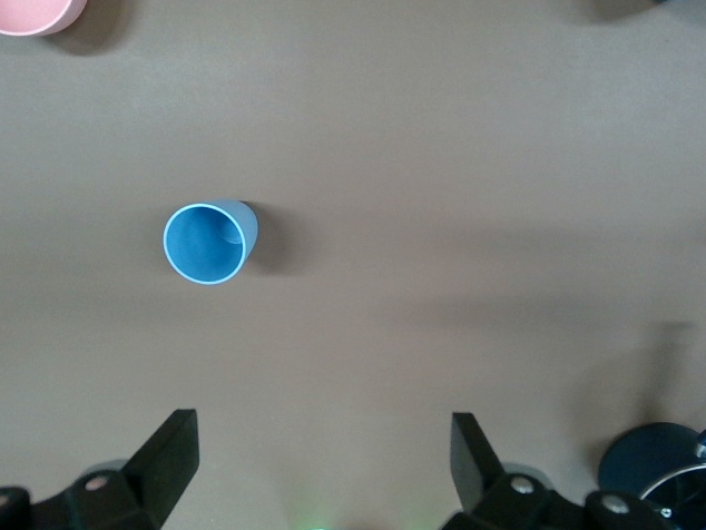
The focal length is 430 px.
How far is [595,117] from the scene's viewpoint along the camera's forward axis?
46.4 centimetres

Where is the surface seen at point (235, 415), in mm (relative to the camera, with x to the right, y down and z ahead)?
(-159, 204, 582)

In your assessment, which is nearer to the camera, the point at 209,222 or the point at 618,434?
the point at 209,222

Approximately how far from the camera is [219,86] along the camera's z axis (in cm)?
46.2

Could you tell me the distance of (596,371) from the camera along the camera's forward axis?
554mm

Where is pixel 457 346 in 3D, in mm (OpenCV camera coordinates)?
(132, 104, 546)

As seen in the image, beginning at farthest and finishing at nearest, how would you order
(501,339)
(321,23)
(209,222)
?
(501,339), (209,222), (321,23)

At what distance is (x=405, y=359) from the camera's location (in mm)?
553

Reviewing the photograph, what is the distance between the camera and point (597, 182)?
48.4cm

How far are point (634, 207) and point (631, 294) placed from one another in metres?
0.109

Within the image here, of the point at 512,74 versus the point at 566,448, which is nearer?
the point at 512,74

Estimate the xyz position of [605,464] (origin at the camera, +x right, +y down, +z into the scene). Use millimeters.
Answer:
(347, 276, 584)

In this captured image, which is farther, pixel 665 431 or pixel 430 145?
pixel 665 431

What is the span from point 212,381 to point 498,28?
535 millimetres

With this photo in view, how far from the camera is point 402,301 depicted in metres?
0.529

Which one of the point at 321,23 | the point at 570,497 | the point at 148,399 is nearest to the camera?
the point at 321,23

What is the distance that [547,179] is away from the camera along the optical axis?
1.589 feet

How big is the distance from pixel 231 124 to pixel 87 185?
18.5cm

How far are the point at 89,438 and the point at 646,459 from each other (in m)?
0.737

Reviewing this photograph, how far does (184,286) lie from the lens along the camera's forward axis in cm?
52.9

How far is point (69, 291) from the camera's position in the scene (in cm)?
53.3

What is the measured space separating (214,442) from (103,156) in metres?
0.395

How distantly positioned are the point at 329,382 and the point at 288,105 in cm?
34.3
